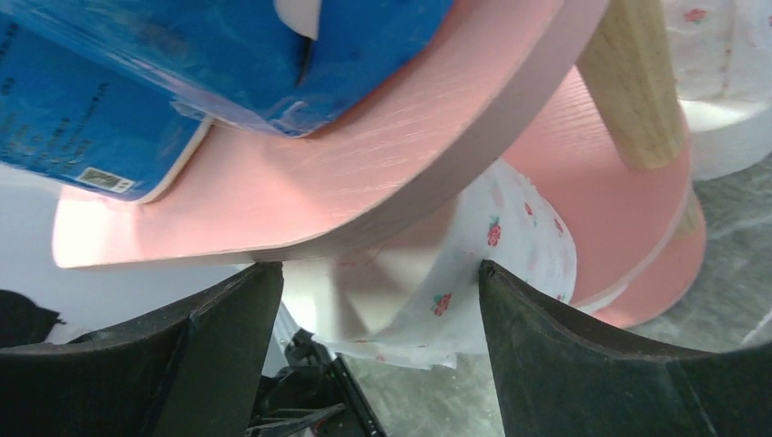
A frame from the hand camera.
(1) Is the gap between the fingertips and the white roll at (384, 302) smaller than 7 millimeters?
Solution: No
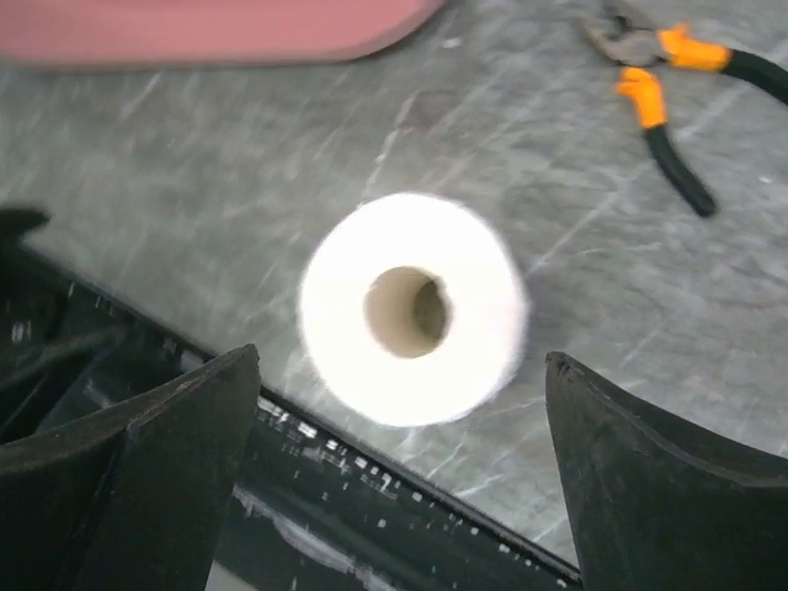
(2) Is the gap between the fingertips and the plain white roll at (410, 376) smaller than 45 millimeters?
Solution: No
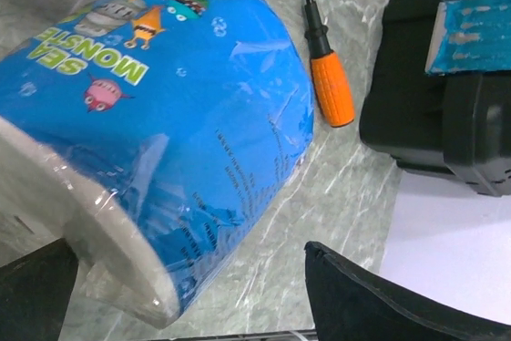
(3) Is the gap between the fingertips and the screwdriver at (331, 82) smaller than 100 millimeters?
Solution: No
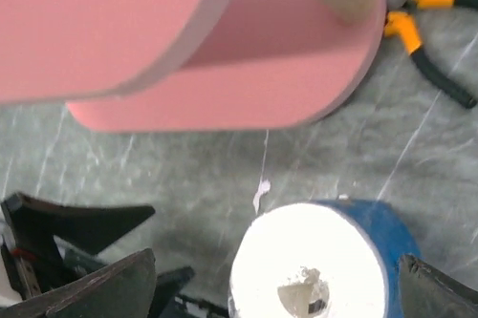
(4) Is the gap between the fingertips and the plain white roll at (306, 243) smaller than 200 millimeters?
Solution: Yes
